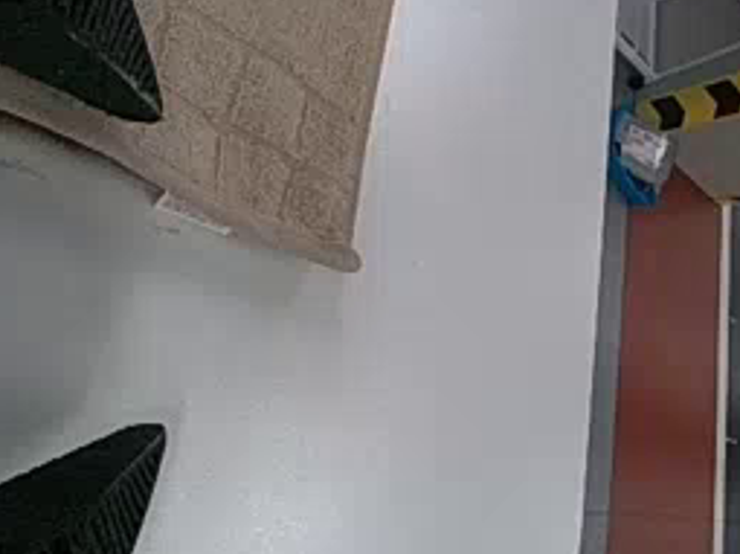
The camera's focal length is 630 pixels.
1. So is the small white tag near column 192, row 213 further from the camera than 0.09 metres, would you say?
A) No B) Yes
B
2. Work out how far the small white tag near column 192, row 213 is from the point at column 300, row 540.
A) 0.05 metres B) 0.08 metres C) 0.13 metres D) 0.03 metres
C
3. Which one is farther, camera-wise: the point at column 703, row 198 or the point at column 300, row 540?
A) the point at column 300, row 540 B) the point at column 703, row 198
B
4. Estimate the camera's range to the point at column 715, row 311.
A) 2.56 metres B) 4.14 metres
A
